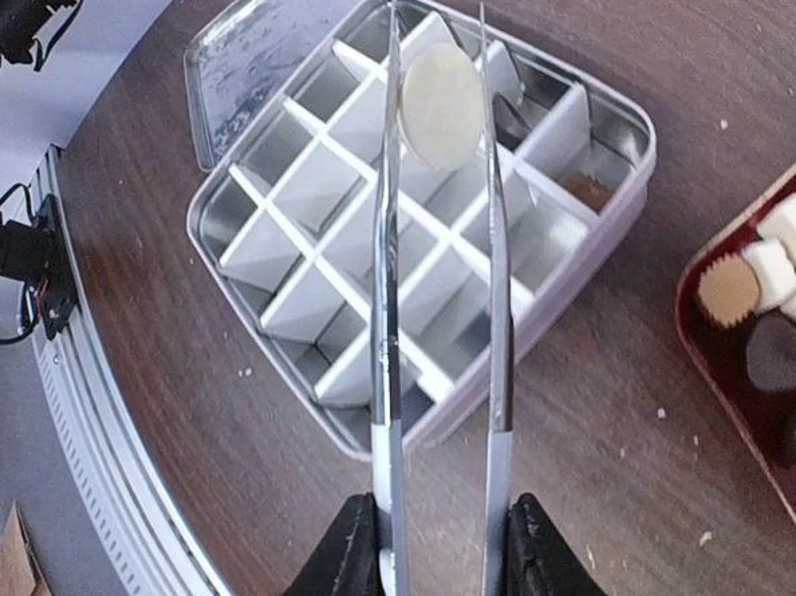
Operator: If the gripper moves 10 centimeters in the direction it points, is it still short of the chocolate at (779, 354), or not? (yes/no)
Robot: no
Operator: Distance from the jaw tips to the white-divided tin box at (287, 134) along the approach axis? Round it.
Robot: approx. 19 centimeters
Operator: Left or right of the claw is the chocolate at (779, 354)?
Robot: right
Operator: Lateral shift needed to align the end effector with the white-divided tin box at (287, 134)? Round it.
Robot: 9 centimeters to the left
